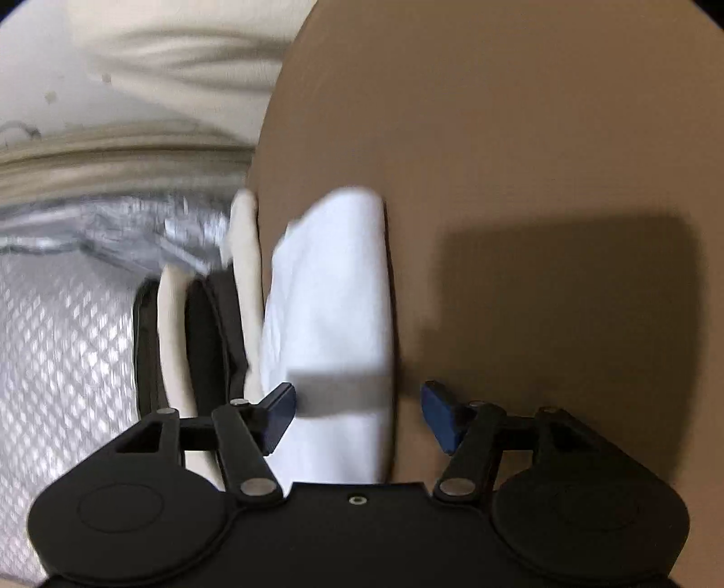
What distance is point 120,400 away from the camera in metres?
0.865

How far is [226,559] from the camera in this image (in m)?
0.038

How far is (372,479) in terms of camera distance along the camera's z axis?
0.176 metres

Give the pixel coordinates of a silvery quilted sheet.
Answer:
(59, 339)

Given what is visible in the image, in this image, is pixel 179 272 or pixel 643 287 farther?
pixel 179 272

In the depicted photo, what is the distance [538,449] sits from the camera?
6.8 centimetres

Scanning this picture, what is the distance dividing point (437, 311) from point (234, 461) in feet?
0.373

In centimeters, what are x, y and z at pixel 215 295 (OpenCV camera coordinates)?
(-22.0, -2.9, 48.6)

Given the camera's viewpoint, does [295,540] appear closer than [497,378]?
Yes

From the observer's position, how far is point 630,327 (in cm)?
7.4

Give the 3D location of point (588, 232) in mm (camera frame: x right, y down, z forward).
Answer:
(71, -25, 85)

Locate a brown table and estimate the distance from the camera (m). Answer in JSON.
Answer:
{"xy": [543, 136], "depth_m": 0.094}

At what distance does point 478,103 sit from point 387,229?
88 mm

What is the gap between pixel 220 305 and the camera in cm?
48.4

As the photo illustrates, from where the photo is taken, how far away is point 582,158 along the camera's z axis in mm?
82

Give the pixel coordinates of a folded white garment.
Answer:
(335, 294)

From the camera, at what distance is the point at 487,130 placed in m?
0.117

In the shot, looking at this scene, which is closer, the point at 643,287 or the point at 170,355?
the point at 643,287

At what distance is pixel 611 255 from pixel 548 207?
29 mm

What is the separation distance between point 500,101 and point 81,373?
122.9 centimetres
